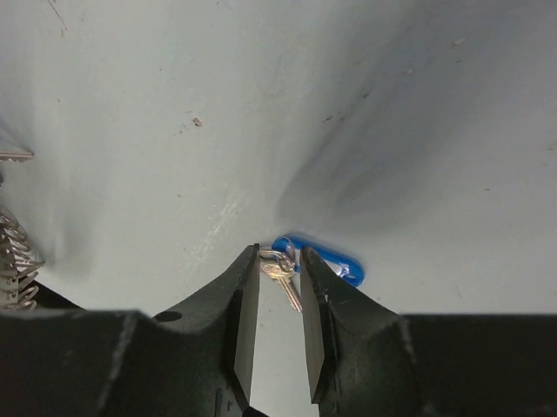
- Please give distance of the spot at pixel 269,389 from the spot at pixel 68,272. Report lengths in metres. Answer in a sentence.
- In the real scene, the spot at pixel 269,389 and the spot at pixel 68,272 are separated by 0.200 meters, point to point.
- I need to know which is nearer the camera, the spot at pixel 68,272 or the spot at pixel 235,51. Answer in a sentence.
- Of the spot at pixel 235,51 and the spot at pixel 68,272, the one nearer the lens is the spot at pixel 235,51.
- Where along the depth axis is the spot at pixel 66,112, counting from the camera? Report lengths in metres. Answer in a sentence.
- From where the picture was taken, the spot at pixel 66,112 is about 0.172 meters away.
